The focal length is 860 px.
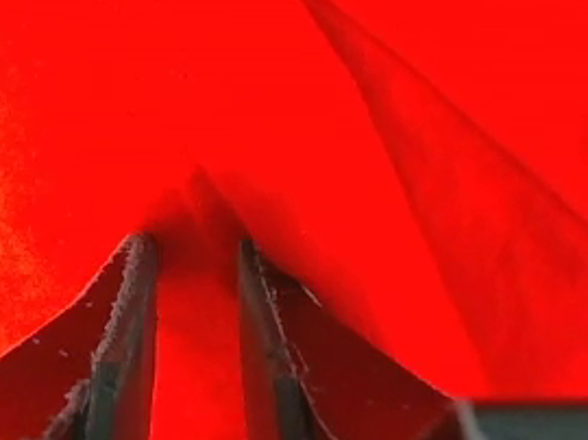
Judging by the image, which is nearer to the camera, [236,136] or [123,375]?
[123,375]

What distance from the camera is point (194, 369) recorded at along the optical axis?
6.45 inches

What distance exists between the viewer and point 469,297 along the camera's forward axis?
0.538 ft

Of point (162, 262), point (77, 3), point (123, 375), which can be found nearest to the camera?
point (123, 375)

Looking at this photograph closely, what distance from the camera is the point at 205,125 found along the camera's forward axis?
0.463 ft

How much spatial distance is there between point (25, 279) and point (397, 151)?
0.228 ft

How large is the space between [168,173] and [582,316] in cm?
8.3

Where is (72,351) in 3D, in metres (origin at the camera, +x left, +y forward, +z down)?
(0.025, 0.094, 0.015)

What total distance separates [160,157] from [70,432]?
74 millimetres

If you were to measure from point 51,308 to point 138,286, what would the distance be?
3.4 centimetres

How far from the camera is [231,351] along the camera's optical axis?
0.16m

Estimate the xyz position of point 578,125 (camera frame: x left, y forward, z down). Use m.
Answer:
(-0.049, 0.152, -0.017)

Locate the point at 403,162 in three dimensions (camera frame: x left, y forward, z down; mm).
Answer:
(-19, 151, -10)

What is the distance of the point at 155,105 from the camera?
14.0 centimetres

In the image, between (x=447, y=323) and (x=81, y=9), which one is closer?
(x=81, y=9)

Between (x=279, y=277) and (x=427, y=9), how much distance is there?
51mm

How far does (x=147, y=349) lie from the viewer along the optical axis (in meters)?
0.14

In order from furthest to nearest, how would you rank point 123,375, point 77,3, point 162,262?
1. point 162,262
2. point 77,3
3. point 123,375

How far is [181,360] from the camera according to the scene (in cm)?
16.3

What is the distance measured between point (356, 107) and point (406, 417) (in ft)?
0.25

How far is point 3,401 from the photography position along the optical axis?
0.258 ft

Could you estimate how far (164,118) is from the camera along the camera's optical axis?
0.14 m

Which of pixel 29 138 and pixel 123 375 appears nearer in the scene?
pixel 123 375
